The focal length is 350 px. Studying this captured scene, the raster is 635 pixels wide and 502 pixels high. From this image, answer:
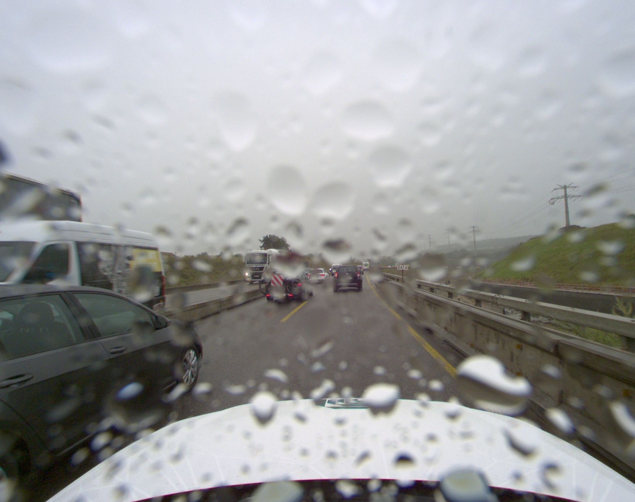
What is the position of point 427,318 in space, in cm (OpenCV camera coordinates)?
(270, 163, 836)

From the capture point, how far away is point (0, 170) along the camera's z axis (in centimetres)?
922

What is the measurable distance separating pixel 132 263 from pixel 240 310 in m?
5.60

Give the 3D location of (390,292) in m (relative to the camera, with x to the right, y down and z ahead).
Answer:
(3.36, 1.87, 15.64)

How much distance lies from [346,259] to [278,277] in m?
6.94

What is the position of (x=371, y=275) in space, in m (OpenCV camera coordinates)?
(2.64, 1.19, 16.88)

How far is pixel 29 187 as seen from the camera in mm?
9978

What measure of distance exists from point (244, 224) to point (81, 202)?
17.2 ft

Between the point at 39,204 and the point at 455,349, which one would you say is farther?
the point at 39,204

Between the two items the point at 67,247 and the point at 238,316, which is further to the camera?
the point at 238,316

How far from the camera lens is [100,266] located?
799 centimetres

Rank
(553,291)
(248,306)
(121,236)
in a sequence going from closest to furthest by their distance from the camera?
(121,236) < (248,306) < (553,291)

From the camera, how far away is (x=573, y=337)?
3.62 meters

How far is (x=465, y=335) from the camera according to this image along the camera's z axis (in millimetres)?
5772

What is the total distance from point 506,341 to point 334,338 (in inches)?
152

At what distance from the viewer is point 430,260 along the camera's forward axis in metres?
16.3

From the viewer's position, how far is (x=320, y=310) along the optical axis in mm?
12347

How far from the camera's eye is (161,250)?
10728 mm

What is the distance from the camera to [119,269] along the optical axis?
8.64 metres

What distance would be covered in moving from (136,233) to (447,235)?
12602 millimetres

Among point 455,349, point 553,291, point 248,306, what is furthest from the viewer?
point 553,291

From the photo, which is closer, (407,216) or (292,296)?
(292,296)

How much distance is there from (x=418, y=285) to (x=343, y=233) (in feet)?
18.3
